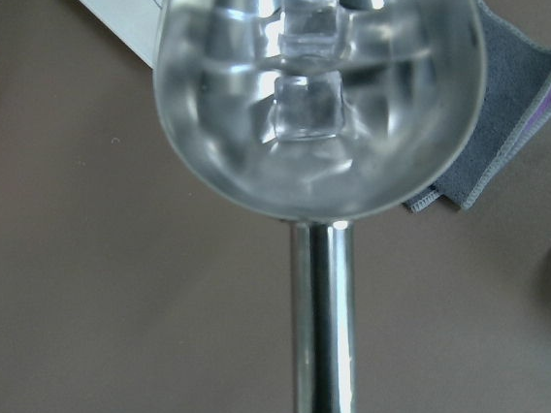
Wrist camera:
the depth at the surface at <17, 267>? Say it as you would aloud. Thirty-one centimetres
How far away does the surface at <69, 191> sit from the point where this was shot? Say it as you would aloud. Thirty-one centimetres
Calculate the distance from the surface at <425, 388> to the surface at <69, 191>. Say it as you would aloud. Twenty-seven centimetres
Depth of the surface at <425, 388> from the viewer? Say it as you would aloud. Twenty-nine centimetres
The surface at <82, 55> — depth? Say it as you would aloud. Thirty-two centimetres
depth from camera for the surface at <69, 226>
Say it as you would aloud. Thirty-one centimetres
